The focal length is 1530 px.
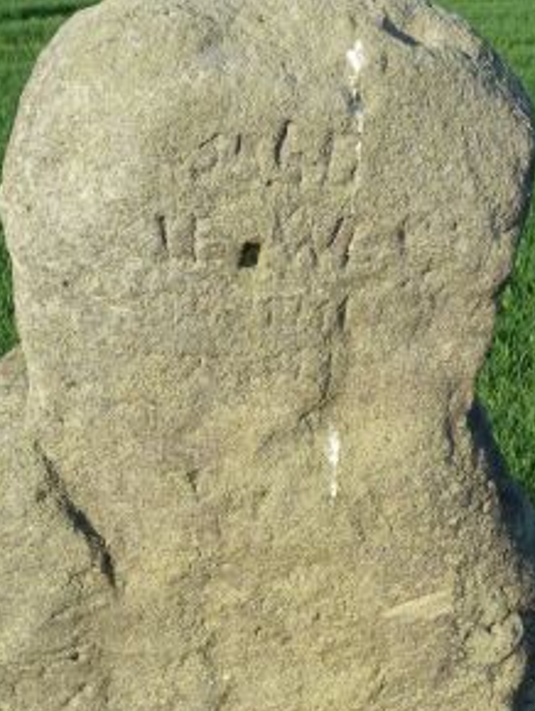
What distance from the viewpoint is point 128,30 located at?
236 cm

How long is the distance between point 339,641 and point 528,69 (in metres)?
14.9

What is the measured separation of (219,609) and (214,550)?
5.0 inches

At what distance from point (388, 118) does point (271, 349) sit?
1.34 feet

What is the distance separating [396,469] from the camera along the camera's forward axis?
2547 mm

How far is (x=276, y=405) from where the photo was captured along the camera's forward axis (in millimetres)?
2526

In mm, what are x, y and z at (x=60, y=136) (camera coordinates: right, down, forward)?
(-310, -326, 2367)

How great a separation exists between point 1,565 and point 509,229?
40.3 inches

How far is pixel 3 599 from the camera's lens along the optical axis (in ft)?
8.68

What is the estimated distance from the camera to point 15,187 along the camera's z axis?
244 cm

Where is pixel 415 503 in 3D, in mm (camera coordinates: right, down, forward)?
(250, 249, 2564)

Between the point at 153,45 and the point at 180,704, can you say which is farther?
the point at 180,704

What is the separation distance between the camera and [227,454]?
2569mm

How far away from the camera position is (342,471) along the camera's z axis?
2.56 metres

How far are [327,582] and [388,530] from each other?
150mm

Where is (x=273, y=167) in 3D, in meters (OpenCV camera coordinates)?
(0.01, -0.28, 2.37)

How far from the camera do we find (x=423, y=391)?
2.51 metres

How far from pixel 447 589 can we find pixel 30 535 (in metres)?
0.72

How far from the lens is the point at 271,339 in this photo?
2.48 m
